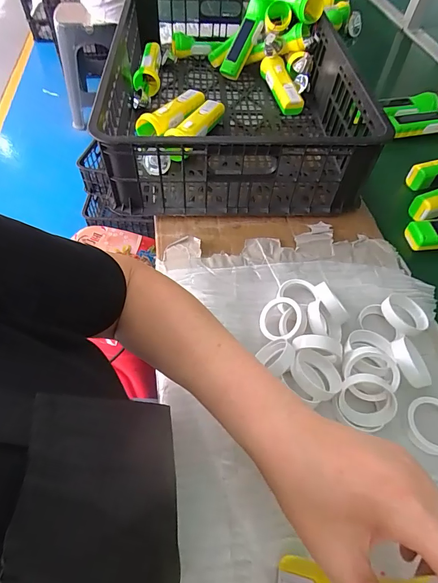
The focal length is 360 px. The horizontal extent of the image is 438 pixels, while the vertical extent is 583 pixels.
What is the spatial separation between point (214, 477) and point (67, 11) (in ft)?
4.962

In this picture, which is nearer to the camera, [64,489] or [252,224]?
[64,489]

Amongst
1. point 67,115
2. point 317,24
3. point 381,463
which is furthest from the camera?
point 67,115

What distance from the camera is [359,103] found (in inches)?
19.38

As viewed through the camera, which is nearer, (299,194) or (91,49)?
(299,194)

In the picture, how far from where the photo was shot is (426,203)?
508mm

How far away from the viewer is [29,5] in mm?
1297

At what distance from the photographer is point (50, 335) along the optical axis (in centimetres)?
22.2

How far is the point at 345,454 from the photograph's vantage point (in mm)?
211

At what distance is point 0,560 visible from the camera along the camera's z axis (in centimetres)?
14.5

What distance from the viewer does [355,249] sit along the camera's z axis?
0.502m

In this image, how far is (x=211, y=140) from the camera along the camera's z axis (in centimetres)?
41.3

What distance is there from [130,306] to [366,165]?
34.8 cm

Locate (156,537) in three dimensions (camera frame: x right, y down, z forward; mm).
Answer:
(-37, 142, 219)

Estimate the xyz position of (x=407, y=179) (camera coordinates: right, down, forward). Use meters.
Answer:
(0.298, -0.181, 0.567)

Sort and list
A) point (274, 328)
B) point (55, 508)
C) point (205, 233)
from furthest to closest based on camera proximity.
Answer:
point (205, 233) → point (274, 328) → point (55, 508)

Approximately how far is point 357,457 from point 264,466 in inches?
2.17

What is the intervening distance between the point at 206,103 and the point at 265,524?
0.592 m

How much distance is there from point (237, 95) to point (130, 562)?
2.356 feet

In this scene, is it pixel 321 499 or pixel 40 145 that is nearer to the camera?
pixel 321 499

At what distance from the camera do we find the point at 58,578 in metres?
0.160

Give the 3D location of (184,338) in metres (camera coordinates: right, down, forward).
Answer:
(-0.028, 0.036, 0.285)

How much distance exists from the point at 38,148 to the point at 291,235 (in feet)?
5.621
